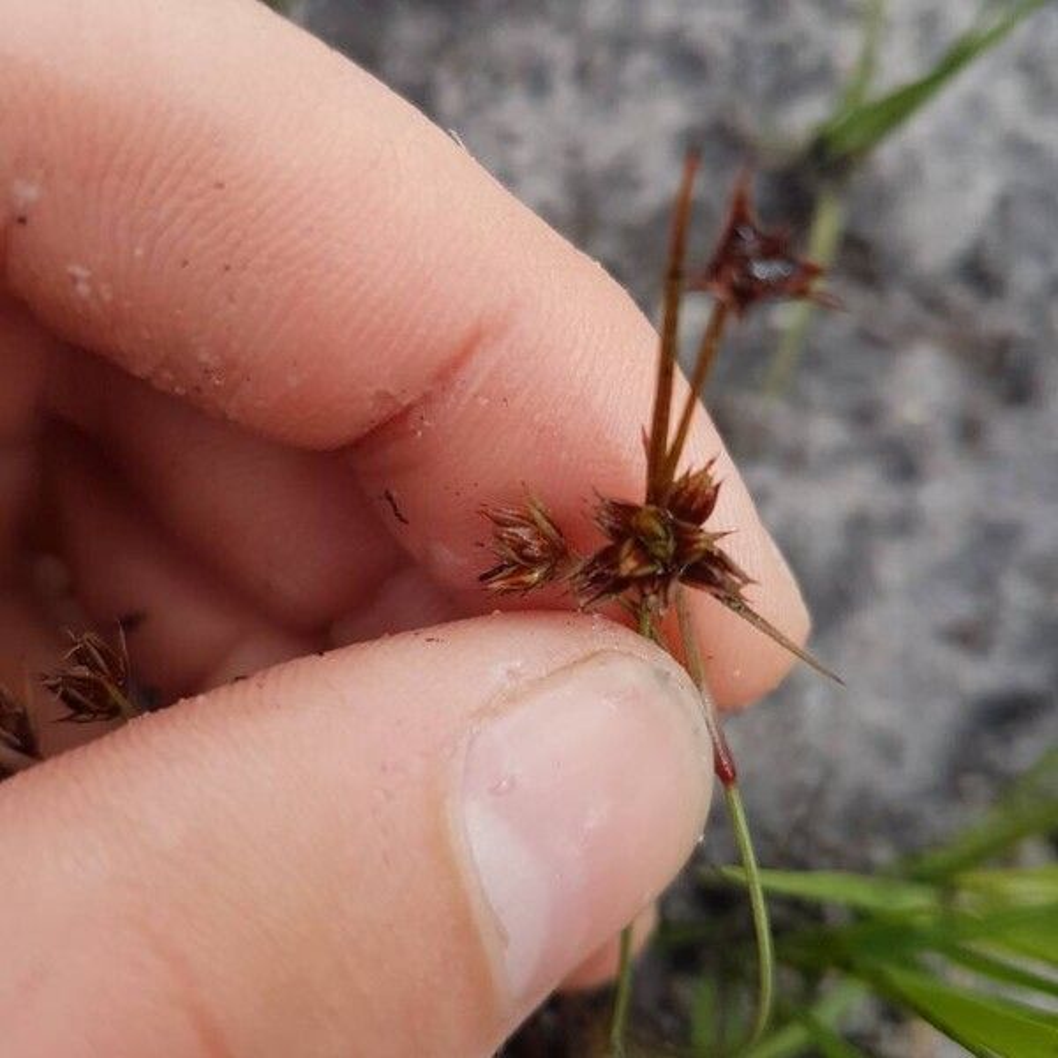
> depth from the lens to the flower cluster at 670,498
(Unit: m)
0.093 m
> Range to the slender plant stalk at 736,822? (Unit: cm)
9.4 cm
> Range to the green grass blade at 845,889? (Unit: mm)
116 mm
